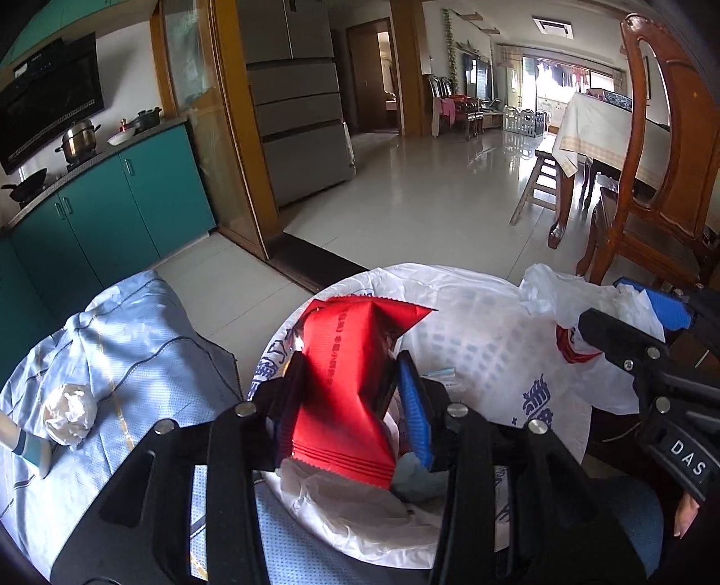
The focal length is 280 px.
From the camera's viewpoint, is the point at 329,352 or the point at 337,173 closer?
the point at 329,352

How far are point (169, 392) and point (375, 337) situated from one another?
0.612 ft

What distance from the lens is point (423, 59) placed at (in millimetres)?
2776

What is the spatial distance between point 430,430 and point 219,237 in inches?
67.43

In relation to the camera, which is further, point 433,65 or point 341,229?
point 433,65

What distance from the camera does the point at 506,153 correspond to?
264.2 cm

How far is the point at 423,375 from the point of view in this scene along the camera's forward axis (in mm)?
342

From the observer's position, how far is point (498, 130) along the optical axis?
415.9 cm

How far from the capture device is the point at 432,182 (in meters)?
1.870

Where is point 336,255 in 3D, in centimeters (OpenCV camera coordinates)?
(-5.4, -14.5, 119.8)

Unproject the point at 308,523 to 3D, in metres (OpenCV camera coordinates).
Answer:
(-0.022, 0.132, 0.114)

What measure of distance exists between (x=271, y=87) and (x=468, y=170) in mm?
1718

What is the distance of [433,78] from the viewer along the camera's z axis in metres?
3.007

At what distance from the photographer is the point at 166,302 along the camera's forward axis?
0.281 metres

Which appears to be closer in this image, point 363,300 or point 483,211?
point 363,300

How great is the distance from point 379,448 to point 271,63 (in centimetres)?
178.8

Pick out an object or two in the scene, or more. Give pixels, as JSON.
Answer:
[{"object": "clothed dining table", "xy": [603, 131]}]

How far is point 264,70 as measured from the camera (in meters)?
1.154
